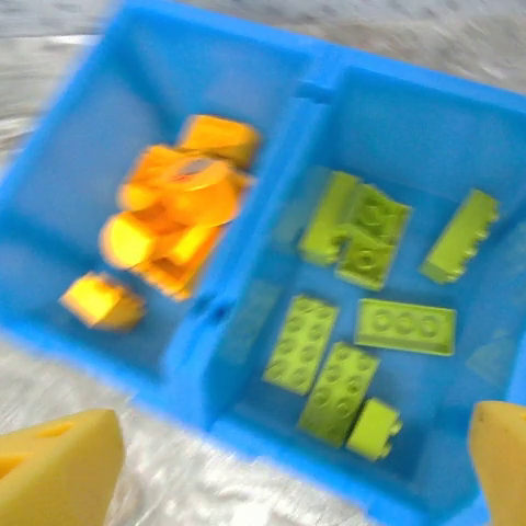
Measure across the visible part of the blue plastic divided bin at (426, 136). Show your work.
Real span ≈ 24.0 cm
Edge pixels: (212, 435), (321, 42)
Apparent span = √((321 - 212)² + (435 - 42)²) = 408 px
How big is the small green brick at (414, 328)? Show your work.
Real span ≈ 6.4 cm
Edge pixels: (359, 321), (453, 333)
Apparent span = √((453 - 359)² + (333 - 321)²) = 95 px
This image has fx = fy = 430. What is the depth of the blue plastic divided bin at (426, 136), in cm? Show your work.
Depth = focal length × real span / apparent span = 430 × 24.0 / 408 = 25.3 cm
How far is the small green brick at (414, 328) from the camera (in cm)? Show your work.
Depth = focal length × real span / apparent span = 430 × 6.4 / 95 = 29.0 cm
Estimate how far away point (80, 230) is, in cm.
31.0
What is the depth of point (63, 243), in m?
0.299
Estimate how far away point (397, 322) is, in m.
0.295
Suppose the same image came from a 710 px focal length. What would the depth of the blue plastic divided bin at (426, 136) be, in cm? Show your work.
Depth = focal length × real span / apparent span = 710 × 24.0 / 408 = 41.8 cm
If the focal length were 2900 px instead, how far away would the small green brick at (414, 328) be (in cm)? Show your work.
Depth = focal length × real span / apparent span = 2900 × 6.4 / 95 = 195.4 cm
